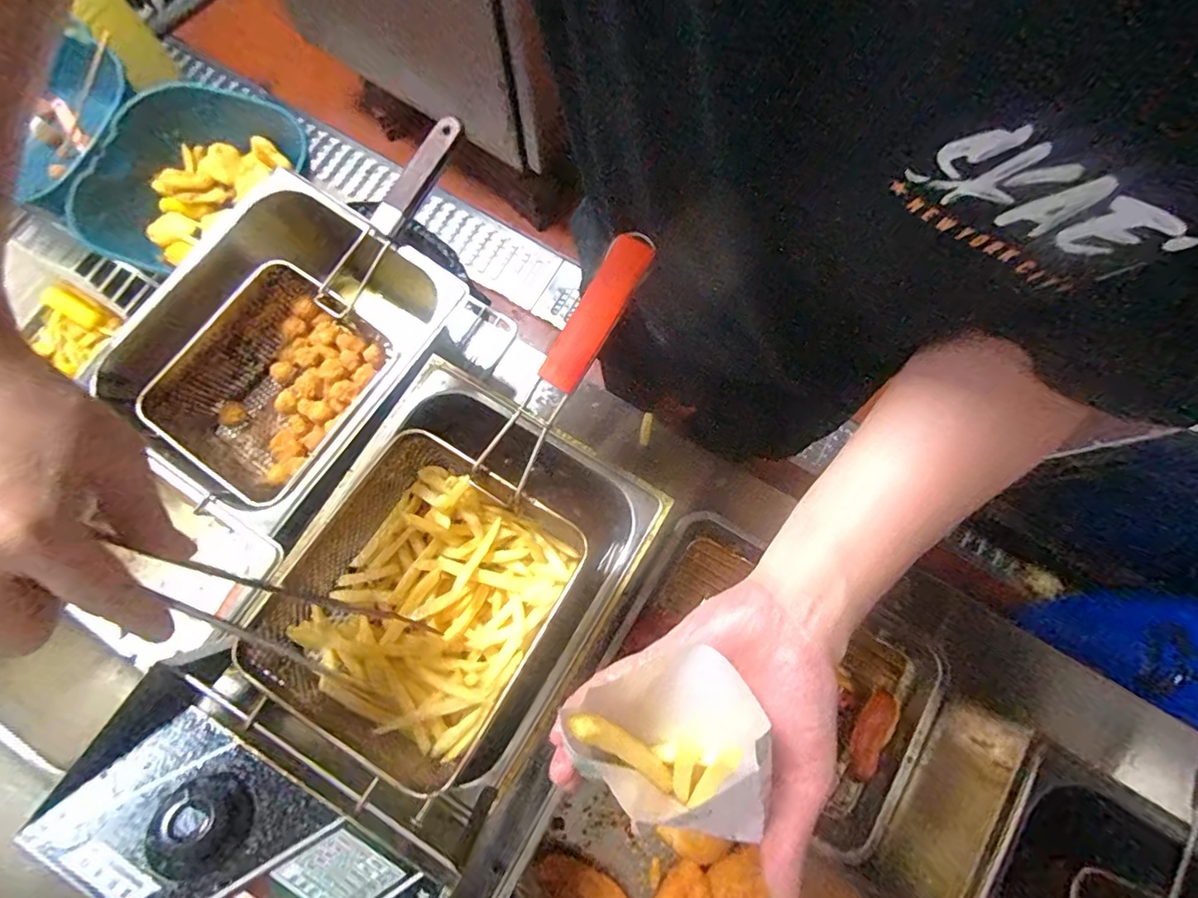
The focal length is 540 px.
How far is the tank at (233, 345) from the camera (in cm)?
61.6
